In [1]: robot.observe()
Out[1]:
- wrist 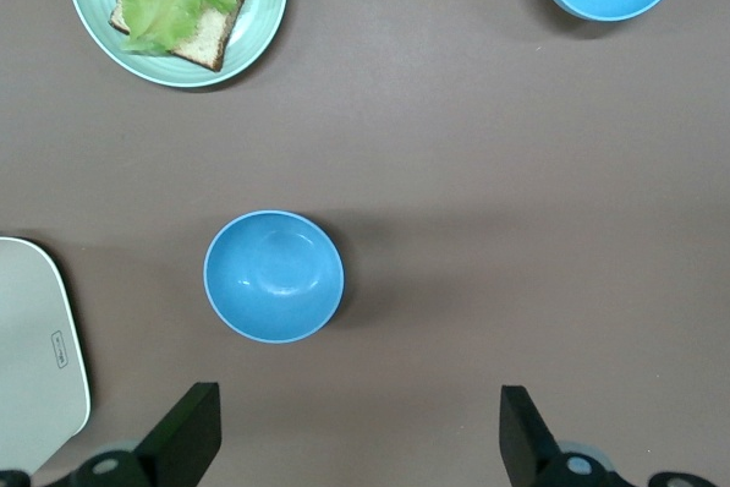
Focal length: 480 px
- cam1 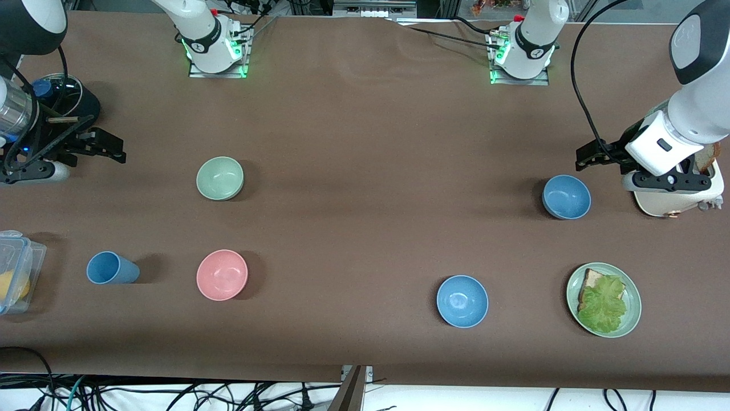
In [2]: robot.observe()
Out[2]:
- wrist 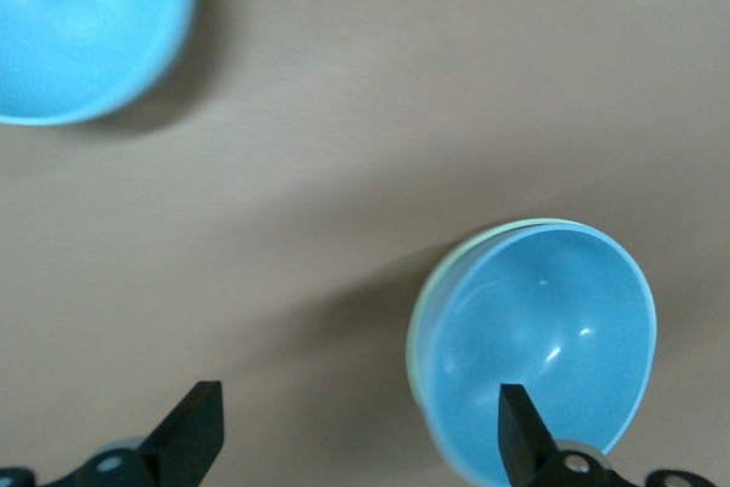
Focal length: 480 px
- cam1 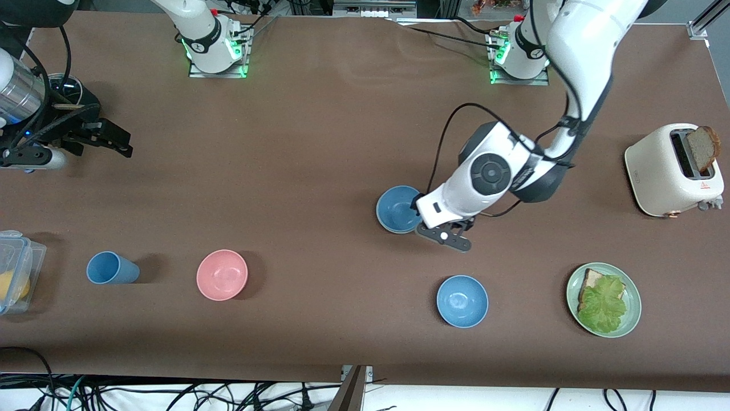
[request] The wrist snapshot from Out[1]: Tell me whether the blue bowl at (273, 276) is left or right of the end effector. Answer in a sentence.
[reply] With respect to the fingers, the blue bowl at (273, 276) is located on the left.
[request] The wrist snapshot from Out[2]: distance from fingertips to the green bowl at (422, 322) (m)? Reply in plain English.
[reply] Distance from the fingertips to the green bowl at (422, 322): 0.098 metres.
